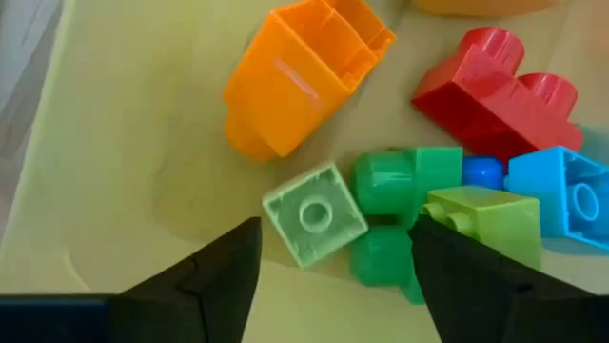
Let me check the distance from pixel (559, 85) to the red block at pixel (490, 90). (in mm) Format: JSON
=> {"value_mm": 37}
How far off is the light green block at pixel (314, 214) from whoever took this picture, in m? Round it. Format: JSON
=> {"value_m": 0.12}
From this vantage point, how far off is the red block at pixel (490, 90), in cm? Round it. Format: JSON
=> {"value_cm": 12}
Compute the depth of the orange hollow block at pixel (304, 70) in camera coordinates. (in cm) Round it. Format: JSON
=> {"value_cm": 9}
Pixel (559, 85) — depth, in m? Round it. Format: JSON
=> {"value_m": 0.13}
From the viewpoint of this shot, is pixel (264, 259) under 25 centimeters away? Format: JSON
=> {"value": true}
